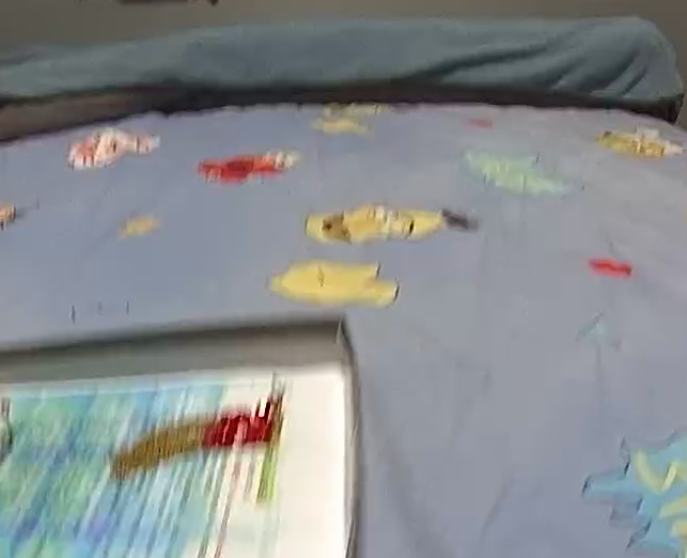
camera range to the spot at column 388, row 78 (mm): 1166
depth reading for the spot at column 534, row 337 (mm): 418
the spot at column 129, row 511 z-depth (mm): 286
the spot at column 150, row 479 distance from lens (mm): 306
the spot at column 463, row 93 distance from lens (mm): 1160
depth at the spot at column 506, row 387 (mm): 366
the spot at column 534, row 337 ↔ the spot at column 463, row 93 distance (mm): 838
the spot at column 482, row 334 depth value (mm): 423
